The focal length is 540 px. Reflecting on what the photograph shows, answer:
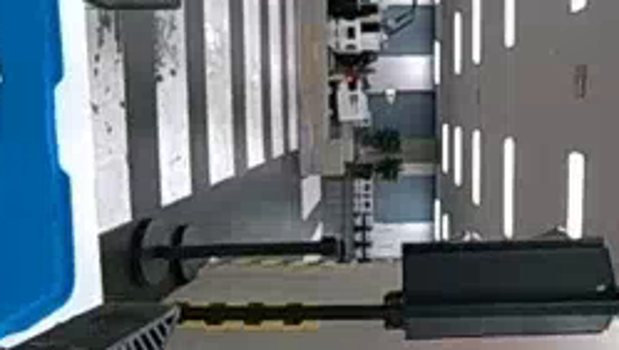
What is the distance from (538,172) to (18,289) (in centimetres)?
540.7

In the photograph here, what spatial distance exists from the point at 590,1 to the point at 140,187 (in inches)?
142.32

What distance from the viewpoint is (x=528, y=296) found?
1.718 meters

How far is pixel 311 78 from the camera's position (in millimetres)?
7476

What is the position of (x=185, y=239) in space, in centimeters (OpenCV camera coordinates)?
(-67.5, 35.6, 309.6)

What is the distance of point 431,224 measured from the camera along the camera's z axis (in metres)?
11.336

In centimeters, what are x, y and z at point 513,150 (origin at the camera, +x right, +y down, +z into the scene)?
(244.4, -29.7, 619.7)

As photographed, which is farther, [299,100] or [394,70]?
[394,70]

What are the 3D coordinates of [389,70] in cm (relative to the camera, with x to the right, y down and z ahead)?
(169.5, -220.5, 1116.7)

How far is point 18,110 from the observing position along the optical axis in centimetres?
50.0

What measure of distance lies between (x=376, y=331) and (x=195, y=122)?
1.585m

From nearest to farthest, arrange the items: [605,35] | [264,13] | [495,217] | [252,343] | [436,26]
[252,343], [605,35], [264,13], [495,217], [436,26]

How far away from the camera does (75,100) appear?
66.1cm

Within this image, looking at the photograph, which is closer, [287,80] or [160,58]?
[160,58]

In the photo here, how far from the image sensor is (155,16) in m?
2.684

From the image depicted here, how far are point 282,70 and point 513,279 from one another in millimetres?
4339

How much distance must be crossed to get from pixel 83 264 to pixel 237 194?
11.283 ft

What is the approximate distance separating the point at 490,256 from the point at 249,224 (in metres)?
2.885

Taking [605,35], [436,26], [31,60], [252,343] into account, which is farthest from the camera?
[436,26]

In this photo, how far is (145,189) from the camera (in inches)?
102.82

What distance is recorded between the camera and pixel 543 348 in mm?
2434

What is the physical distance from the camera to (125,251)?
243.7 centimetres

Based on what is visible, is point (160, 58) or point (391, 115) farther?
point (391, 115)
